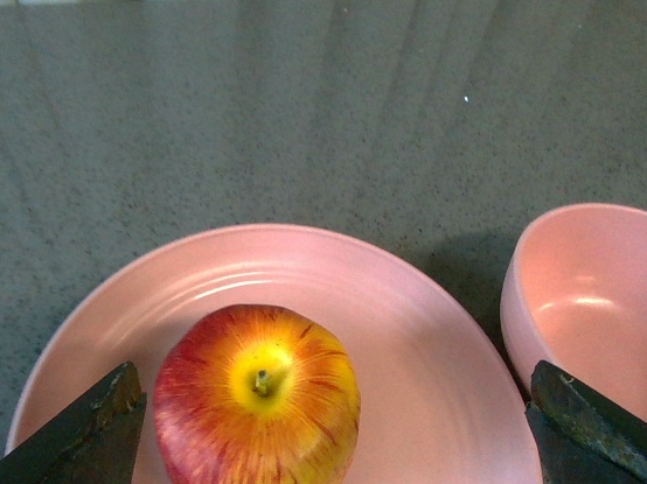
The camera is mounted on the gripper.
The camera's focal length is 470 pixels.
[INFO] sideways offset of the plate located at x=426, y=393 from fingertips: Right 55 mm
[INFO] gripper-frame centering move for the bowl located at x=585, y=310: Right 157 mm; down 78 mm
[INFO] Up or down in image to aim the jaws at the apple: Down
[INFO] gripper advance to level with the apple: 18 mm
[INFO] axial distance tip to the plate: 77 mm
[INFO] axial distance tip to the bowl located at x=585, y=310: 133 mm
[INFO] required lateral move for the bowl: Right
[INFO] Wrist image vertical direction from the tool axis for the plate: Down
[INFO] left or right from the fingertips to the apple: Left
